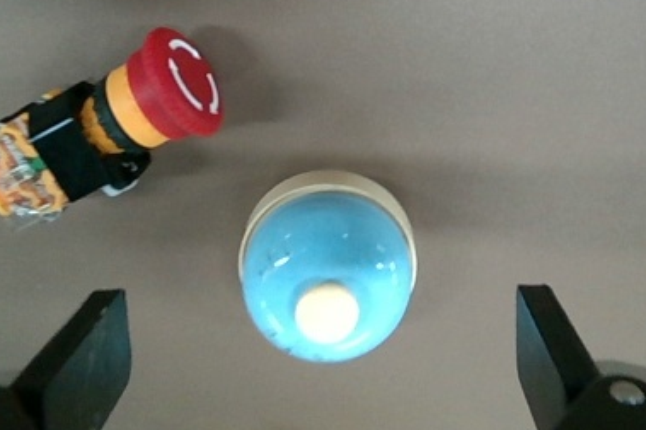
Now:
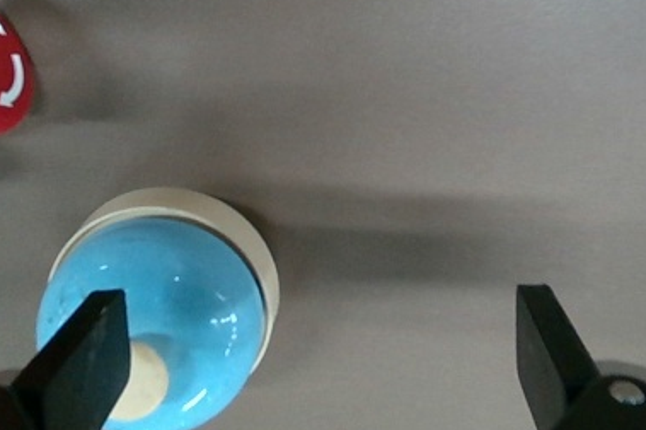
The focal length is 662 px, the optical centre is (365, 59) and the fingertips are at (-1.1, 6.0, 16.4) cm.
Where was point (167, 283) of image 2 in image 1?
[339, 241]
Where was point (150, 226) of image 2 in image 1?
[320, 198]
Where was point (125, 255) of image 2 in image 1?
[303, 223]
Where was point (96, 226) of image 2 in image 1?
[275, 204]
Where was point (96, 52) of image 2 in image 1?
[265, 65]
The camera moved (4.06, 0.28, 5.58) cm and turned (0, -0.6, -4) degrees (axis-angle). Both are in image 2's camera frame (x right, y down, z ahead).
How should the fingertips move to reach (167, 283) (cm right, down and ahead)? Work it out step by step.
Match in image 1: (339, 241)
Lens distortion: small
Corrected for the turn = (339, 241) rotated by (0, 0.6, 4) degrees = (333, 239)
Shift in x = 333 - 167 = 166 px
Pixels from centre = 333 - 365 = -32 px
Depth = (focal length * move right - pixels from centre * move ahead) / shift = (662 * 4.06 - (-32) * 5.58) / 166 = (2687.72 - (-178.56)) / 166 = 2866.28 / 166 = 17.3 cm
Right of the camera = (x - centre x) * depth / focal length = (167 - 365) * 17.3 / 662 = -5.2 cm
Down from the camera = (y - centre y) * depth / focal length = (283 - 59) * 17.3 / 662 = 5.9 cm
Offset = (right, down, depth) - fingertips = (-5.2, 5.9, 17.3) - (-1.1, 6.0, 16.4) = (-4.1, -0.1, 0.9) cm
Between the fingers? maybe
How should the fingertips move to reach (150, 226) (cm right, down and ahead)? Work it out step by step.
Match in image 1: (320, 198)
Lens distortion: small
Corrected for the turn = (320, 198) rotated by (0, 0.6, 4) degrees = (317, 195)
Shift in x = 317 - 150 = 167 px
Pixels from centre = 317 - 365 = -48 px
Depth = (focal length * move right - pixels from centre * move ahead) / shift = (662 * 4.06 - (-48) * 5.58) / 167 = (2687.72 - (-267.84)) / 167 = 2955.56 / 167 = 17.7 cm
Right of the camera = (x - centre x) * depth / focal length = (150 - 365) * 17.7 / 662 = -5.7 cm
Down from the camera = (y - centre y) * depth / focal length = (226 - 59) * 17.7 / 662 = 4.5 cm
Offset = (right, down, depth) - fingertips = (-5.7, 4.5, 17.7) - (-1.1, 6.0, 16.4) = (-4.6, -1.5, 1.3) cm
Between the fingers? no
